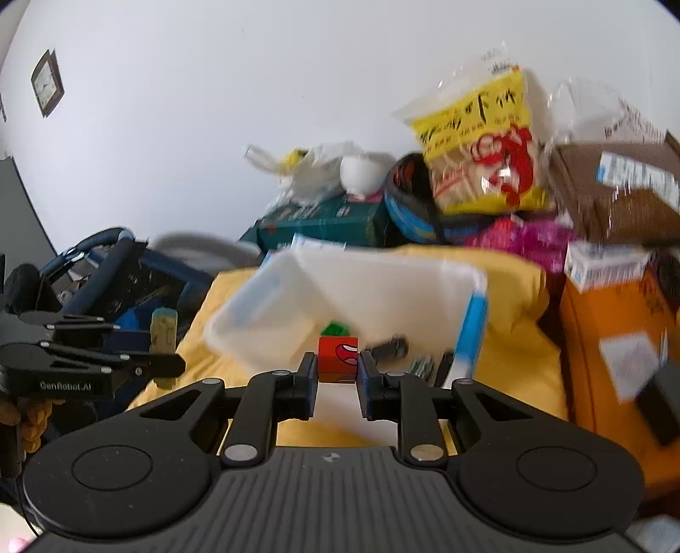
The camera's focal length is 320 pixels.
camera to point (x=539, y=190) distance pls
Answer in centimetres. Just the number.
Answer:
40.1
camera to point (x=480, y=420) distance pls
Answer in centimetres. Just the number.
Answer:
6.6
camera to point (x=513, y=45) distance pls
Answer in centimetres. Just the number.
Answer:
37.8
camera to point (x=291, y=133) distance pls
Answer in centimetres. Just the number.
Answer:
70.6
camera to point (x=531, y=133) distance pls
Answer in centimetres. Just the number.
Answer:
39.2
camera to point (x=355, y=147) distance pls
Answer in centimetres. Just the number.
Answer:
60.4
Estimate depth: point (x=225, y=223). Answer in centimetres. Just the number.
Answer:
97.9
